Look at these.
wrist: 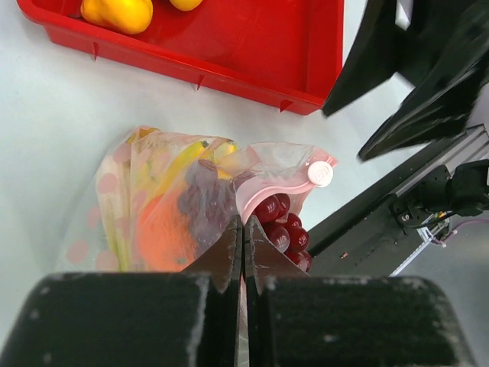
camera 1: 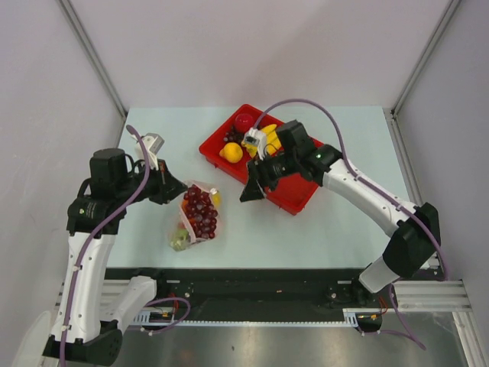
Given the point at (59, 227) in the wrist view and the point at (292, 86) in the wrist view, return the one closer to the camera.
The point at (59, 227) in the wrist view.
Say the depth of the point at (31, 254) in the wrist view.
35.1 centimeters.
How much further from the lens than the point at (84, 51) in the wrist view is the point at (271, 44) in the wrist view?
13.2 centimeters.
